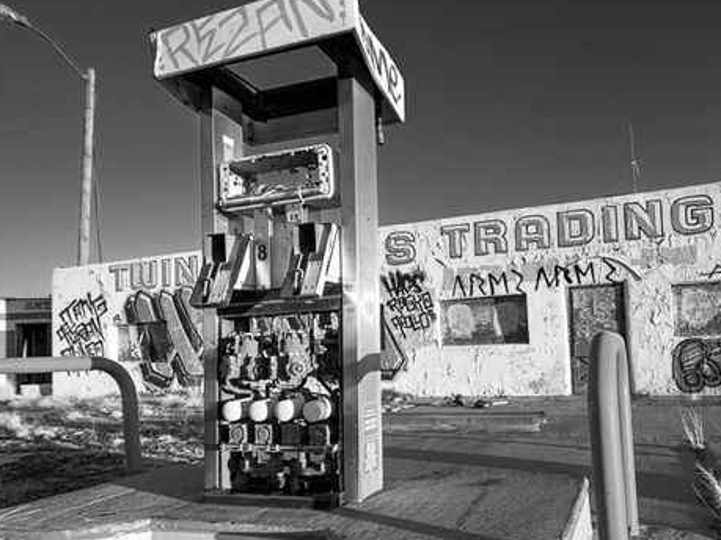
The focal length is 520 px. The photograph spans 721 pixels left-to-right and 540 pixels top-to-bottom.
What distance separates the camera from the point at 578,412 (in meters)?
7.35

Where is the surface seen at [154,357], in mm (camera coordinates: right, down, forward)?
(-5481, 2527, 15801)

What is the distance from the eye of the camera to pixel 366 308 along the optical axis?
9.88 feet

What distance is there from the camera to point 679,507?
2.80 meters

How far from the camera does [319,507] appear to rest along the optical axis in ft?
8.69

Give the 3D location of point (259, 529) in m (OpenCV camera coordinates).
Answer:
(-0.45, 1.21, 2.45)

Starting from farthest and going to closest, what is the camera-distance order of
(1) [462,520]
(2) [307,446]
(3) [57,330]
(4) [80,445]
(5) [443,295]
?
(3) [57,330], (5) [443,295], (4) [80,445], (2) [307,446], (1) [462,520]

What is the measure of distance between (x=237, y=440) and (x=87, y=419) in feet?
28.2

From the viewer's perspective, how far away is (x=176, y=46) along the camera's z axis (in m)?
3.35

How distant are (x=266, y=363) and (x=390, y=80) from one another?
1.91m

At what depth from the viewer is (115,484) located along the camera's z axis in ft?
11.8

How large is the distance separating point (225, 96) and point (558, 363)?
8411 millimetres

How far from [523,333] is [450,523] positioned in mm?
8872

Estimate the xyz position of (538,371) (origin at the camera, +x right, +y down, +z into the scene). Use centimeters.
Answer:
(365, 208, 1006)

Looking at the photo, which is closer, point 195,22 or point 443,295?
point 195,22

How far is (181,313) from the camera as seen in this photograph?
610 inches

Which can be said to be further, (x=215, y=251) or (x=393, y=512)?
(x=215, y=251)

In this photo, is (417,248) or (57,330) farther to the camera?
(57,330)

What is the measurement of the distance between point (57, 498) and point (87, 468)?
2.55 meters

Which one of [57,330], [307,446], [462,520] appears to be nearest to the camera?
[462,520]

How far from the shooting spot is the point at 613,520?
4.92 ft

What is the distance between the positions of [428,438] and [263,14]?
4301 millimetres

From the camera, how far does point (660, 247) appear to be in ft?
30.7
